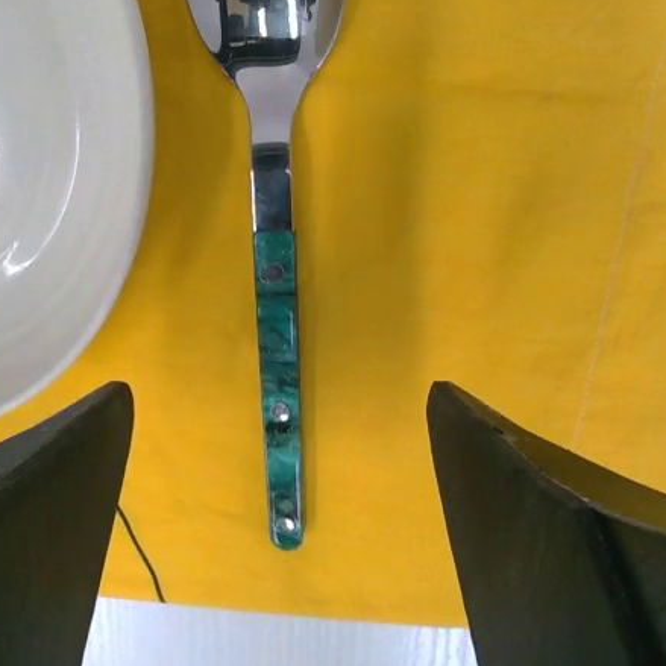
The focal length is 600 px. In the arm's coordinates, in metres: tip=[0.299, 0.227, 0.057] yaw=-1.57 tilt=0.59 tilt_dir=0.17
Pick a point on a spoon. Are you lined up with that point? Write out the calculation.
Spoon: at (266, 0)
Spot straight below the gripper: (293, 347)
Offset right in the picture ≈ -0.006 m
Offset up in the picture ≈ 0.094 m
Picture right, in the arm's axes = (cos(yaw), sin(yaw)) = (cos(-1.57), sin(-1.57)) = (0.001, -1.000)
Picture up, in the arm's axes = (-sin(yaw), cos(yaw)) = (1.000, 0.001)
Move = offset right × picture right + offset up × picture up = -0.006 × (0.001, -1.000) + 0.094 × (1.000, 0.001) = (0.094, 0.006) m
Target = tip + move = (0.299, 0.227) + (0.094, 0.006) = (0.393, 0.233) m
Length of the move = √(0.094² + 0.006²) = 0.094 m
Lined up (within 0.02 m)? 0.094 ≥ 0.02, so no
